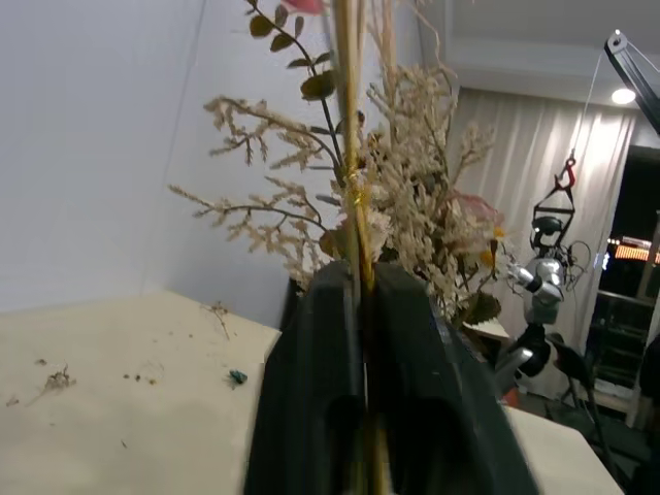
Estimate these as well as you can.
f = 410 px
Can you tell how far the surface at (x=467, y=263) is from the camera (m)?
approx. 0.178m

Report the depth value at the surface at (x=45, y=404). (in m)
approx. 0.358m

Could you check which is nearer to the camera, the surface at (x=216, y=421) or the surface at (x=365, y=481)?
the surface at (x=365, y=481)

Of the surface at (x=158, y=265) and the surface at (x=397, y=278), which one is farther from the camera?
the surface at (x=158, y=265)

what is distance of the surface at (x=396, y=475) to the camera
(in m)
approx. 0.067m

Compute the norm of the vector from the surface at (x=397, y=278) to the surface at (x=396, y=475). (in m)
approx. 0.035m

